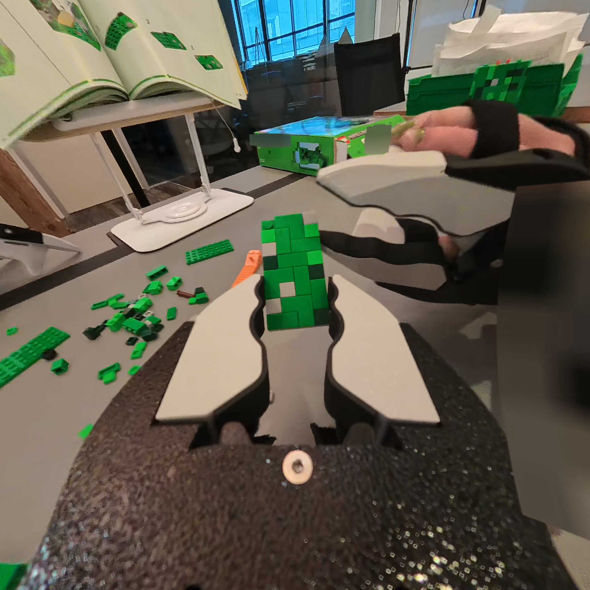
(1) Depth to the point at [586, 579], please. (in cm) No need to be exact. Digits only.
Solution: 10
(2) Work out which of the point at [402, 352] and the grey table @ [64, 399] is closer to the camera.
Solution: point at [402, 352]
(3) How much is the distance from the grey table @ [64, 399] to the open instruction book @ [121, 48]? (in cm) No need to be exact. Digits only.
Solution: 39
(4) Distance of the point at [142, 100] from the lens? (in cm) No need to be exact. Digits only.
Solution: 33
